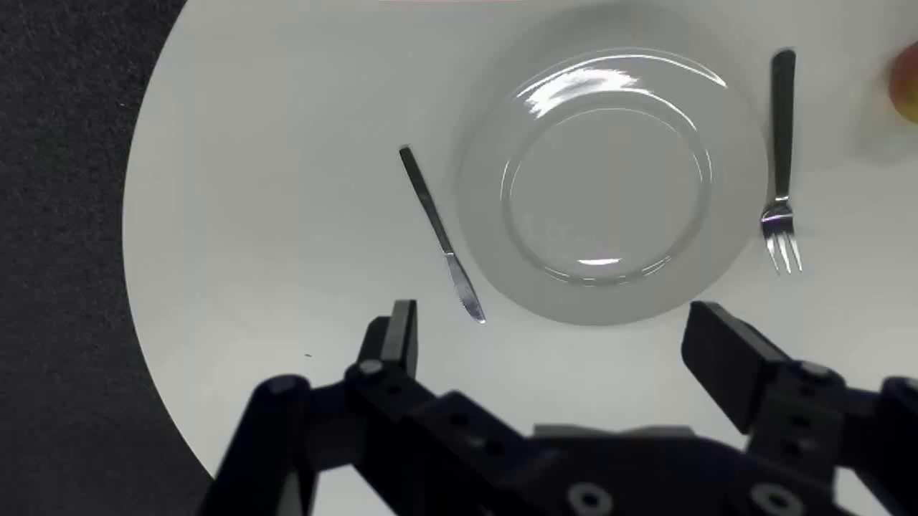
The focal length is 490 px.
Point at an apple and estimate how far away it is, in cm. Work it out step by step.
Position in the image: (907, 82)
Edge pixels: (902, 50), (902, 116)
Size in the image = 116 − 50 = 66 px
Actual size ≈ 4.7 cm
Distance = focal length × actual size / size in the image = 490 × 4.7 / 66 = 34.9 cm
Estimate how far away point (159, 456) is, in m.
1.831
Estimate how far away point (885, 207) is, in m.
0.418
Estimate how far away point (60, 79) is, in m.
1.204
